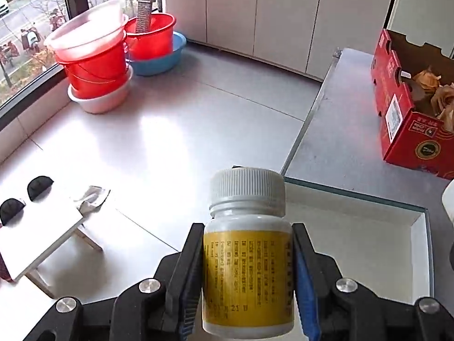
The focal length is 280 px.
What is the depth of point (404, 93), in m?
0.294
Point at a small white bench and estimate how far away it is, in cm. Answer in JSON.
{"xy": [42, 229], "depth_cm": 59.0}
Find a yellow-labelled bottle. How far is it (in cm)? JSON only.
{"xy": [248, 264], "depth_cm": 9.1}
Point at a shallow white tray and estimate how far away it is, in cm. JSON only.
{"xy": [423, 243], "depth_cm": 22.6}
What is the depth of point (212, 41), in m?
1.434
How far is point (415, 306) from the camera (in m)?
0.065
